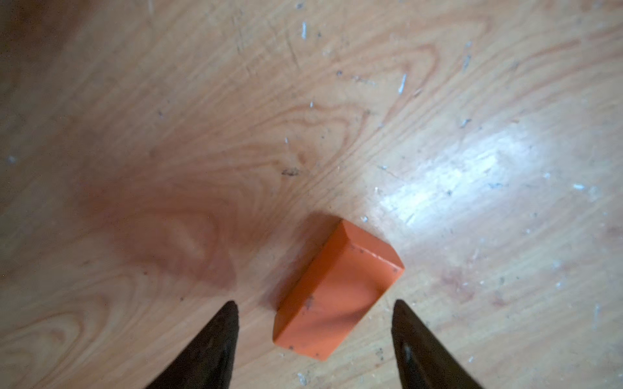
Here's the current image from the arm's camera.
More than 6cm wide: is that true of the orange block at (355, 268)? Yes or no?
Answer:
no
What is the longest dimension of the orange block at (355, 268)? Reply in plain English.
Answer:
It's 6cm long.
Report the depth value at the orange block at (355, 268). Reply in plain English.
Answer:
Approximately 9cm.
